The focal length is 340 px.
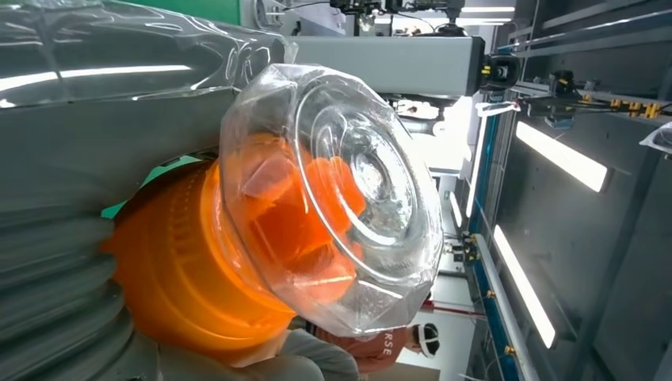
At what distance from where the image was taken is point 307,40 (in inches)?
54.69
